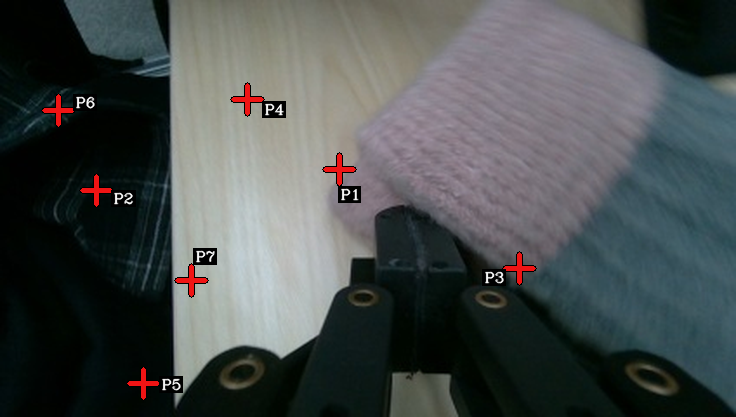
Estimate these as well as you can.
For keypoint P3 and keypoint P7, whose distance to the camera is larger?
For keypoint P3 versus keypoint P7, the deeper object is keypoint P7.
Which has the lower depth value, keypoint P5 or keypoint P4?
Between keypoint P4 and keypoint P5, the nearer to the camera turns out to be keypoint P4.
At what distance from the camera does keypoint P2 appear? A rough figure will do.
From the look of it, keypoint P2 is 23 centimetres from the camera.
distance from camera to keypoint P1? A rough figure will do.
The range from the camera to keypoint P1 is 13 centimetres.
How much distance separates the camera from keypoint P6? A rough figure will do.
The camera sees keypoint P6 at a depth of 21 centimetres.
